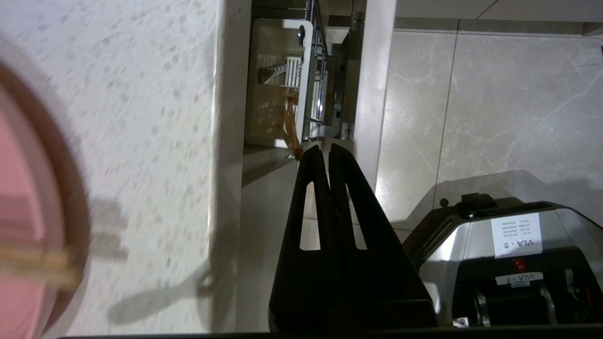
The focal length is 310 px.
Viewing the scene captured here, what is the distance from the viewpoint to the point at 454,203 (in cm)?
92.9

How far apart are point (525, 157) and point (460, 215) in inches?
13.06

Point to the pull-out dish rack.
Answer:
(302,84)

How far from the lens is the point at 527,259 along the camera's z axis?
26.80 inches

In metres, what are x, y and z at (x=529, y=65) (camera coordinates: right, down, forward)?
(0.633, -0.300, 0.823)

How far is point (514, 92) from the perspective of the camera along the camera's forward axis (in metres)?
0.841

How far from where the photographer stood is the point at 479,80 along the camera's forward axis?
2.796 ft

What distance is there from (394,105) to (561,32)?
46.2 cm

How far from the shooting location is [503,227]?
2.223ft

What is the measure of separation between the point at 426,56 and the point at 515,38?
0.759 feet

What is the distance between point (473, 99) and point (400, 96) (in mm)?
202

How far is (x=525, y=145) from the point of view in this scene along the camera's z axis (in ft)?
2.827

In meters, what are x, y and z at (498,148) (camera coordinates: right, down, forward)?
(0.579, -0.076, 0.875)

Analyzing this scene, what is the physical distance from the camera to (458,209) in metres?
0.881

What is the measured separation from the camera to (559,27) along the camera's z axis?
795 millimetres
